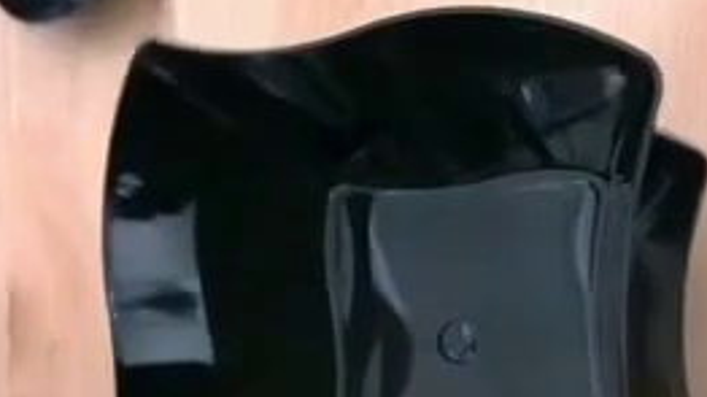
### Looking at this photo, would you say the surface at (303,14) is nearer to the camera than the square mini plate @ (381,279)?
no

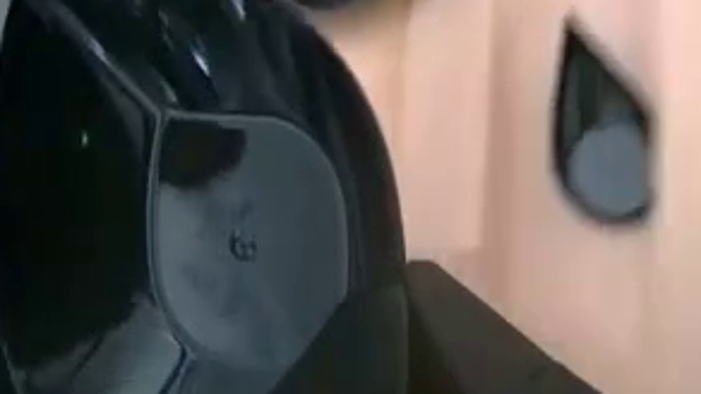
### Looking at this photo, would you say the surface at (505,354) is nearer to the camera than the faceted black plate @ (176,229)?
yes

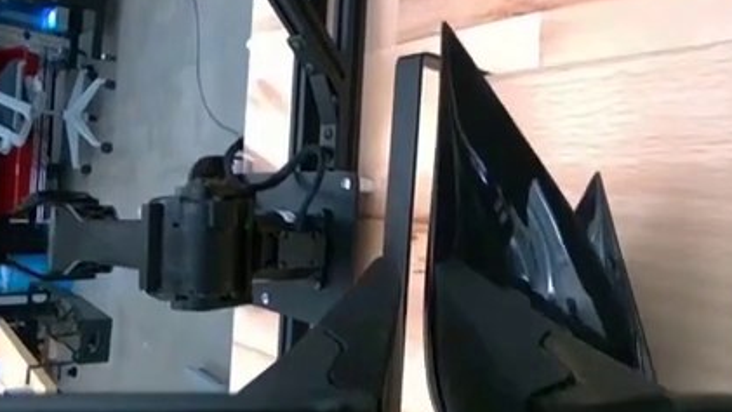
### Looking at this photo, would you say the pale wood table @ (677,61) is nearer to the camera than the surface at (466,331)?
no

